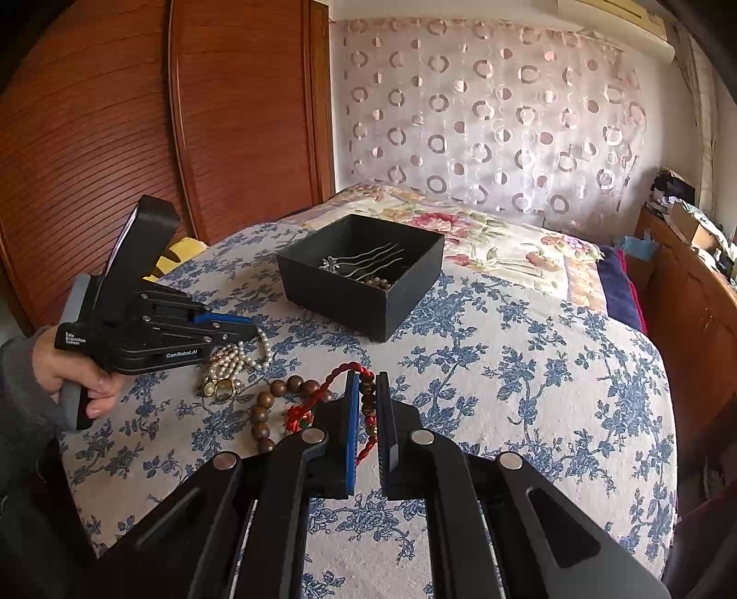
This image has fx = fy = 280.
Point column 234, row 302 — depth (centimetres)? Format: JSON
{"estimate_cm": 30.5}
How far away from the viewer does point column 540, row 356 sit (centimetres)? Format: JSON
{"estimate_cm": 22.4}
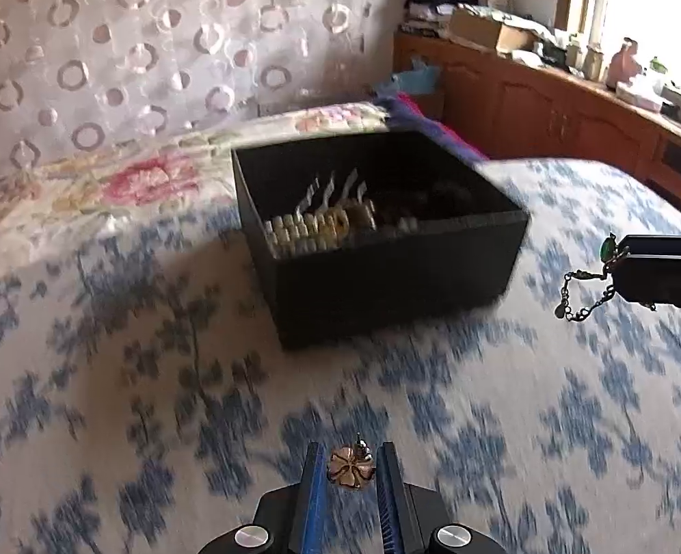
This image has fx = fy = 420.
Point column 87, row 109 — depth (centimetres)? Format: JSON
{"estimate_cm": 158.2}
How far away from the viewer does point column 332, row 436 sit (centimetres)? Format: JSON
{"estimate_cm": 15.9}
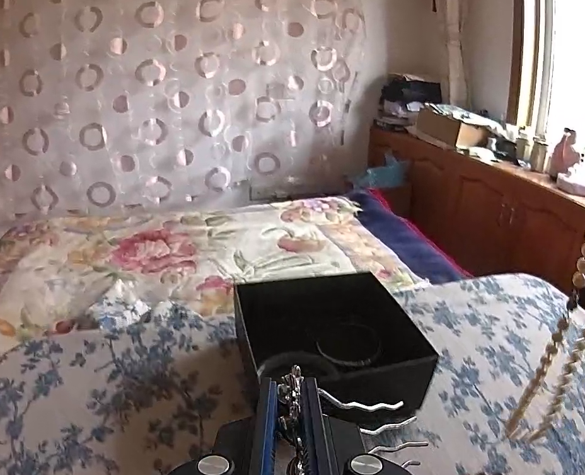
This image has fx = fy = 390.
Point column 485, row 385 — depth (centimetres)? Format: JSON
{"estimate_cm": 29.0}
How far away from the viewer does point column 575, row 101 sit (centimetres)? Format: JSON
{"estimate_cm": 150.4}
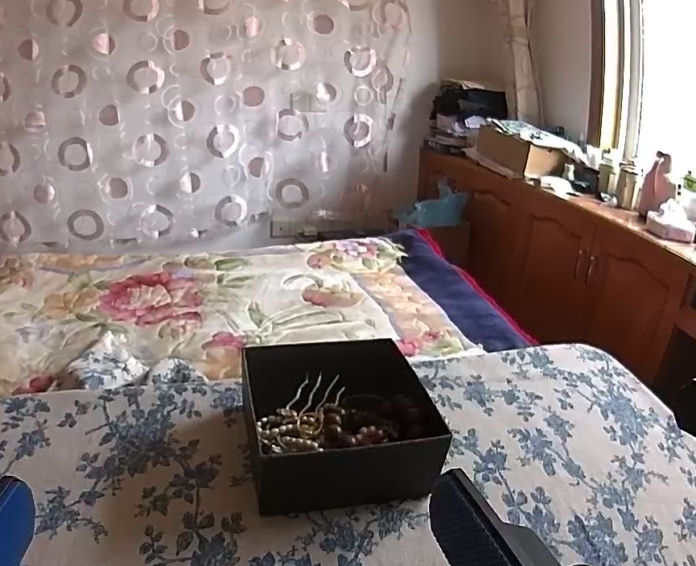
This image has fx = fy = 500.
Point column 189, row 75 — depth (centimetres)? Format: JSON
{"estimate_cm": 188.2}
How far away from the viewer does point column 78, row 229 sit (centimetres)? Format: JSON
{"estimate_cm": 192.5}
